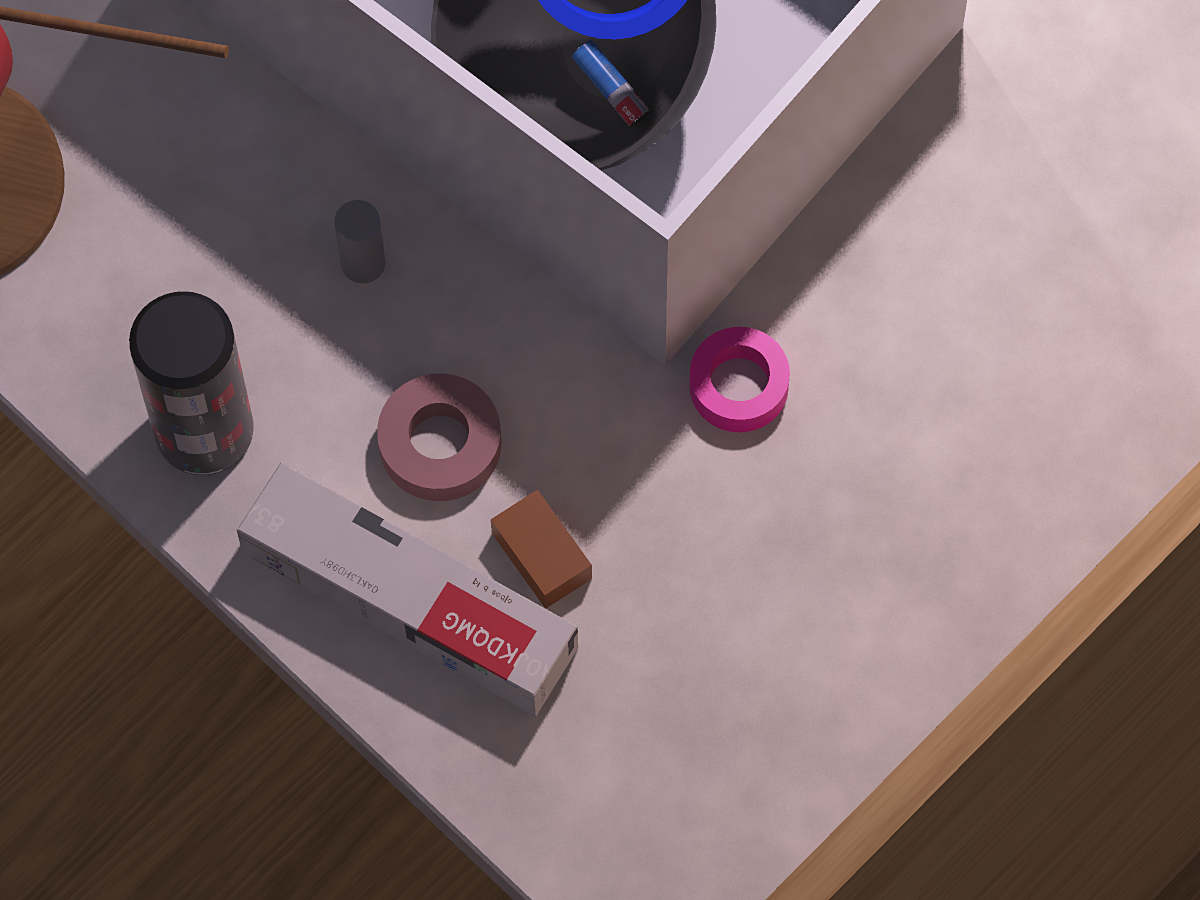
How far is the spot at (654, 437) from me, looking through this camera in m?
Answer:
2.36 meters from the camera.
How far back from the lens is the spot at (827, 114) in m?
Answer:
2.32 meters from the camera.
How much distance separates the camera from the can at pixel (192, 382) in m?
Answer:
I'd estimate 2.23 meters.
